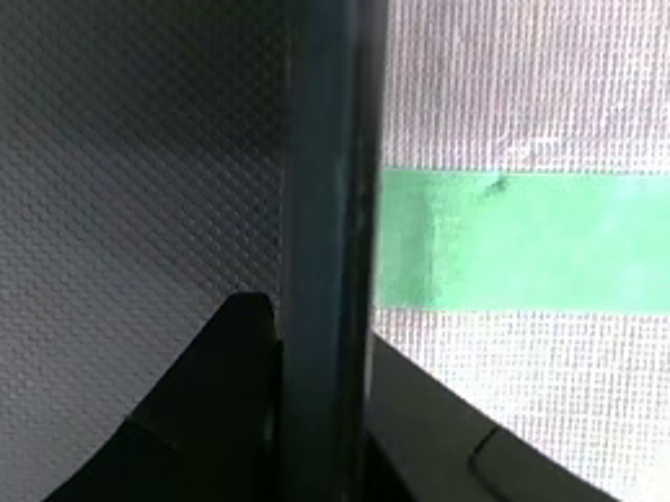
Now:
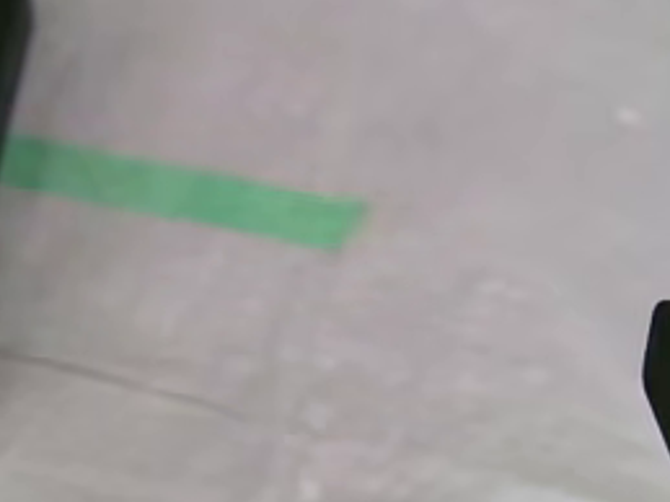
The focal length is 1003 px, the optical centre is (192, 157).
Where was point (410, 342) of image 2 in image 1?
out of view
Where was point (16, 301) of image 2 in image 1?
out of view
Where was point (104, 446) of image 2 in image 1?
out of view
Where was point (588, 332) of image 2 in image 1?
out of view
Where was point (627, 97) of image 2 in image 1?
out of view
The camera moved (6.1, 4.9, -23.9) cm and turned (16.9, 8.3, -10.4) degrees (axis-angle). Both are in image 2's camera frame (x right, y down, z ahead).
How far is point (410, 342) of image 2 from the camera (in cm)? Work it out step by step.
Match in image 1: out of view, so can't triangulate
Depth ≈ 35.9 cm
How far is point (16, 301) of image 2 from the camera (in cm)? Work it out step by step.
Match in image 1: out of view, so can't triangulate
Depth ≈ 36.1 cm
